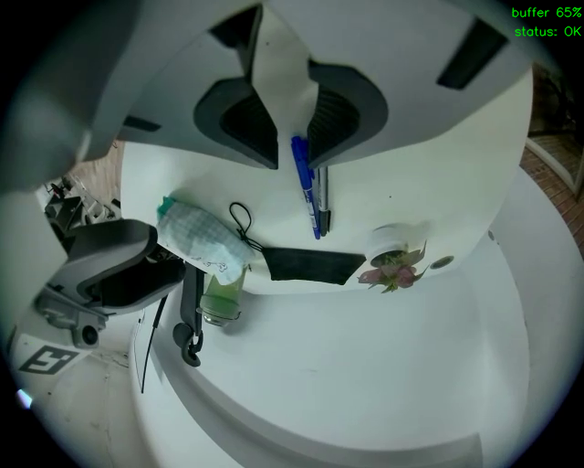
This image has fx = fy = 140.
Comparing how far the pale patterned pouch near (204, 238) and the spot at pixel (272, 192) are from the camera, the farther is the pale patterned pouch near (204, 238).
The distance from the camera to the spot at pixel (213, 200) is 17 cm.
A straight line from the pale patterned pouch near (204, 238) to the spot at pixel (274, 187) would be 12 cm long.
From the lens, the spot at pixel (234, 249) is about 20 cm away.
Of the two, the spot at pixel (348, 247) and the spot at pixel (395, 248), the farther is the spot at pixel (348, 247).
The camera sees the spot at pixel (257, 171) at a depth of 13 cm.
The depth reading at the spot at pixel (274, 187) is 15 cm.
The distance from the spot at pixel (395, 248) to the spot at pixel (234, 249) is 22 cm.
